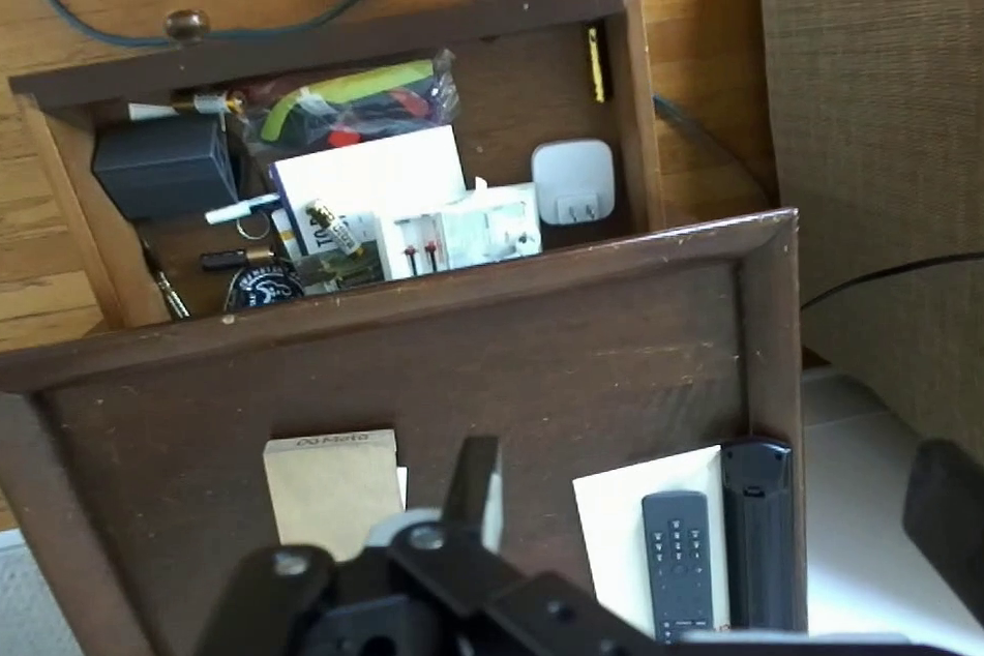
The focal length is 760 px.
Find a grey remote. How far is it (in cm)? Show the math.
Position in the image: (673, 508)
Edges: (648, 568), (709, 565)
Size in the image = √((709 − 648)² + (568 − 565)²) = 61 px
Physical size ≈ 4.3 cm
Distance = focal length × physical size ÷ size in the image = 760 × 4.3 ÷ 61 = 53.6 cm
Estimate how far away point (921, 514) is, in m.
0.153
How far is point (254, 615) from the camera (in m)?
0.096
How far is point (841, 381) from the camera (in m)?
1.138
